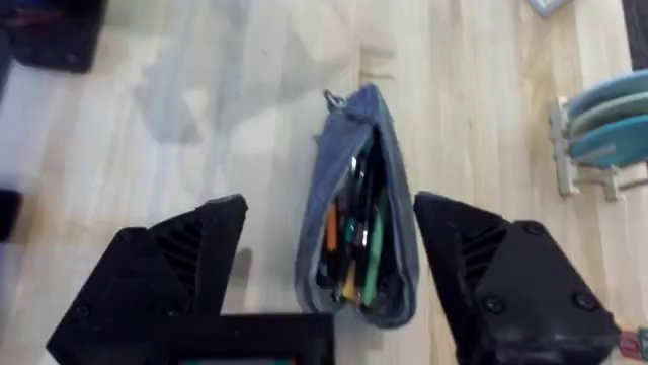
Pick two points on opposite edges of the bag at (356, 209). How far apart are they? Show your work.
Physical span ~ 21.5 cm
Opposite edges: (356, 90), (356, 304)
Span in the image = 304 - 90 = 214 px
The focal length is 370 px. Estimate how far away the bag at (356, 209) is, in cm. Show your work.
Distance from the camera = focal length * physical span / span in the image = 370 * 21.5 / 214 = 37.2 cm
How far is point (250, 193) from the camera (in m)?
0.390
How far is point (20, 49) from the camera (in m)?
0.370
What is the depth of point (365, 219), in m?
0.363
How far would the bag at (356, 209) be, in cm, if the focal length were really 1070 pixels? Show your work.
Distance from the camera = focal length * physical span / span in the image = 1070 * 21.5 / 214 = 107.5 cm
